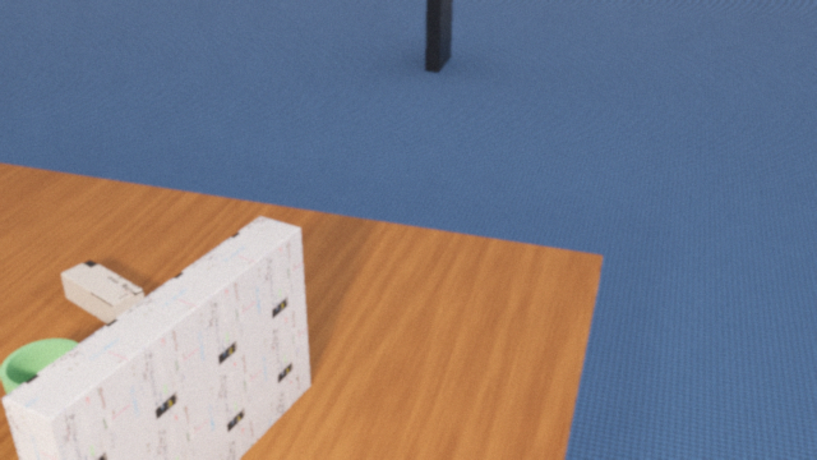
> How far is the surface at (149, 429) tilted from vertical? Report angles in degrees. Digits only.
0
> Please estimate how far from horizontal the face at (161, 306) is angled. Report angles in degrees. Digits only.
0
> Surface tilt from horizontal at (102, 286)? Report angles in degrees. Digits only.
0
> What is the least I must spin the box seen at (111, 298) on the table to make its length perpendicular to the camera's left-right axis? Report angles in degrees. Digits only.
52
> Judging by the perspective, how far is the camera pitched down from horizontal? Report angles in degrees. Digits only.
30
